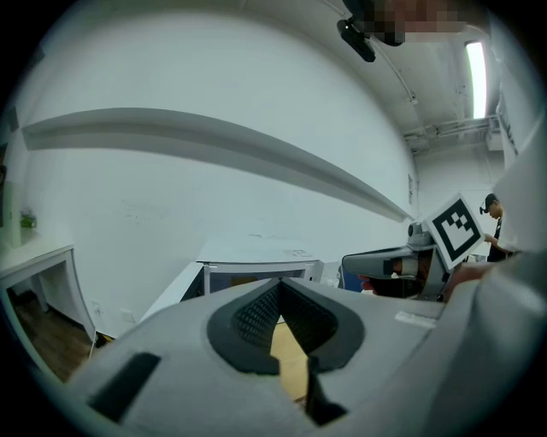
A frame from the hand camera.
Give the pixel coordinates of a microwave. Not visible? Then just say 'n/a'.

[257, 255]

